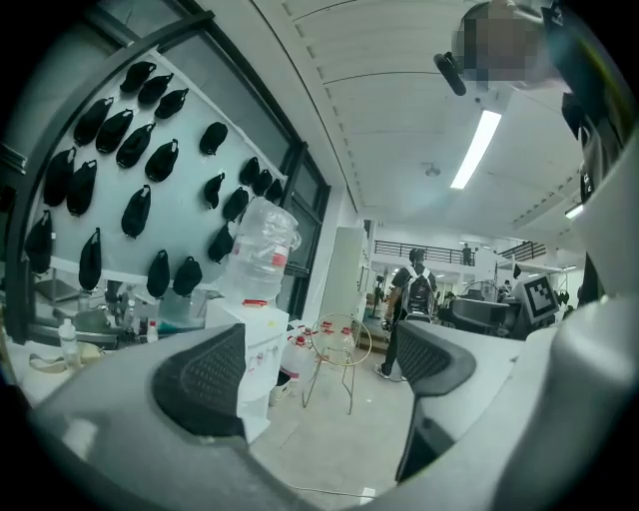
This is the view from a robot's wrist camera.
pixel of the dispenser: (x=258, y=348)
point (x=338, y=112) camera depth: 141 cm
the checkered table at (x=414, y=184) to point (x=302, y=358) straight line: checkered table not found
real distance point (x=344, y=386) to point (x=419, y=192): 319 cm
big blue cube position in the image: not in frame
